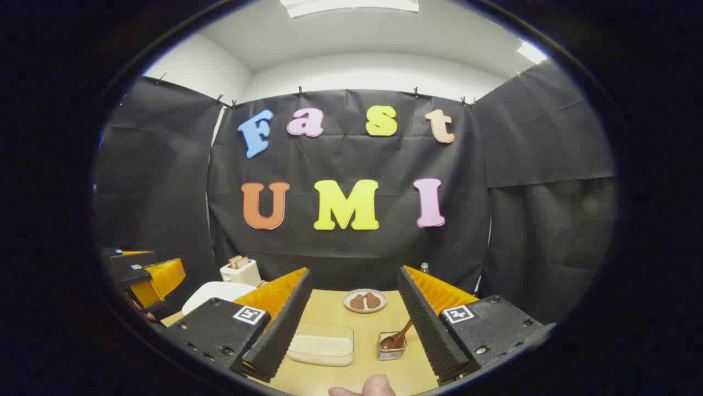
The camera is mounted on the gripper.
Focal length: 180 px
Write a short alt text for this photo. A fisheye view shows gripper jaws over a table of food items, with colourful letters on a black curtain behind.
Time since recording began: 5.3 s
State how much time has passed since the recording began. 5.3 seconds
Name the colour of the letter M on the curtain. Bright yellow
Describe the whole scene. A wide fisheye camera looks past two black and orange gripper jaws at a light wooden table holding a plate of brown food, a clear container, a small container of brown contents and a toaster. Black fabric hangs behind the table with large colourful letters on it. Part of a hand shows at the bottom edge, and another black and orange device is at the left.
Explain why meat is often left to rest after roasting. Resting lets the juices settle back through the meat, so less runs out when it is cut.
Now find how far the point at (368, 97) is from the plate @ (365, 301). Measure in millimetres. Roughly 1429 millimetres.
